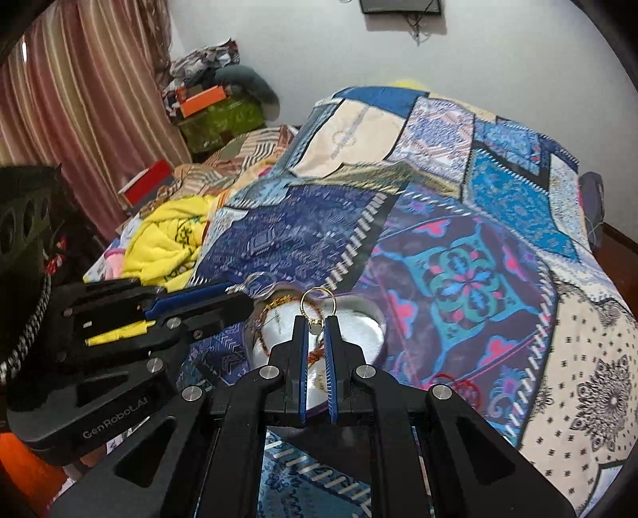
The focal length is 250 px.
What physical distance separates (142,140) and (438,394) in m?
1.95

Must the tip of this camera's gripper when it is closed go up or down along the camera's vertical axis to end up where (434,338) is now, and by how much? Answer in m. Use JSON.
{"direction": "down", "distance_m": 0.023}

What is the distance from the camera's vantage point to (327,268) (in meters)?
0.23

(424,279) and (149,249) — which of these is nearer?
(424,279)

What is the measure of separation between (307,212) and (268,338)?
145 millimetres

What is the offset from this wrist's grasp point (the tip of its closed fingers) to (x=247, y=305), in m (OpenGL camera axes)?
(-0.037, 0.013, -0.005)

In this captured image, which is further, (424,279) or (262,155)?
(262,155)

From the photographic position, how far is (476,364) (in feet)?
0.49

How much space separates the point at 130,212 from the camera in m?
0.96

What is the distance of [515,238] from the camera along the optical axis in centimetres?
20.4

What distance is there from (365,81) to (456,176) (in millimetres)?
1091

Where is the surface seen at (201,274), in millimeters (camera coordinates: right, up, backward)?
(-142, -14, -299)

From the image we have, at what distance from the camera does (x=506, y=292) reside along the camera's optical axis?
6.52 inches

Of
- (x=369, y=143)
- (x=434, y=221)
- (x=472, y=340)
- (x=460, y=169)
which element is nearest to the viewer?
(x=472, y=340)

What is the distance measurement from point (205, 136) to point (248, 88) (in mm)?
424

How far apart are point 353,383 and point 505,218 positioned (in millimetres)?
408

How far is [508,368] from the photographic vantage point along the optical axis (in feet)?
0.45

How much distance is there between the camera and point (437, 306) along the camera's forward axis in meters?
0.18

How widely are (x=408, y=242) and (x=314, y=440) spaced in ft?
0.60

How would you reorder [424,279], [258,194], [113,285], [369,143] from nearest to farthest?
[113,285], [424,279], [258,194], [369,143]

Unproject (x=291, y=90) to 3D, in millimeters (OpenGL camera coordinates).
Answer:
(-125, 1135, -1325)

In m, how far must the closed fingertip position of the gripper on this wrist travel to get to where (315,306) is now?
0.06

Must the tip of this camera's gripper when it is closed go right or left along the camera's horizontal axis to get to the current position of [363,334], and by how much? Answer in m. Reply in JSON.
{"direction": "right", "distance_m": 0.035}

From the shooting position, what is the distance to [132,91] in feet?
3.46

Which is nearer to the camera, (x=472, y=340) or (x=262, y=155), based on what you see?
(x=472, y=340)

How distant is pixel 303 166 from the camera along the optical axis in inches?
17.97

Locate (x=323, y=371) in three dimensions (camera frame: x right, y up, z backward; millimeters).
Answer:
(8, -70, -149)
